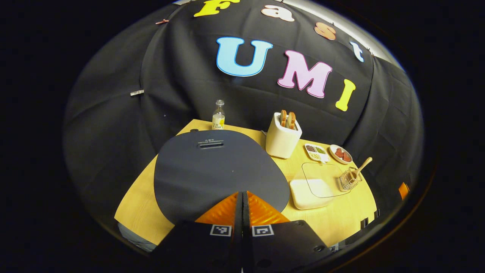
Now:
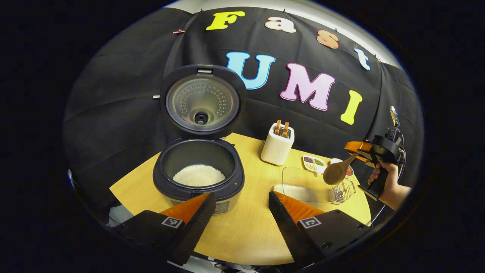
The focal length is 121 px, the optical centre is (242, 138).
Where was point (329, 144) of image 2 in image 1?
[325, 130]
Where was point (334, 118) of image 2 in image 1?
[329, 105]
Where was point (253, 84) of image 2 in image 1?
[248, 71]
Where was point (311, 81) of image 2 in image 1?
[309, 69]
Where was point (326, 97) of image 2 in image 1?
[323, 85]
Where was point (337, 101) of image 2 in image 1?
[333, 89]
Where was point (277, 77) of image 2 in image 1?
[274, 64]
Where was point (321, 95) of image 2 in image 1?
[318, 83]
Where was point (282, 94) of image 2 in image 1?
[280, 81]
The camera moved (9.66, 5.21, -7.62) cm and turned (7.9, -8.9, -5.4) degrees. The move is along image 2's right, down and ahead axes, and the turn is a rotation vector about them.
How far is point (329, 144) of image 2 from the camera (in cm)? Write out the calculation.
Same point in image 1: (325, 130)
Lens distortion: too large to triangulate
Estimated depth ≈ 76.9 cm
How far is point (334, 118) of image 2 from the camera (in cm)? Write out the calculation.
Same point in image 1: (329, 105)
Lens distortion: too large to triangulate
Estimated depth ≈ 69.1 cm
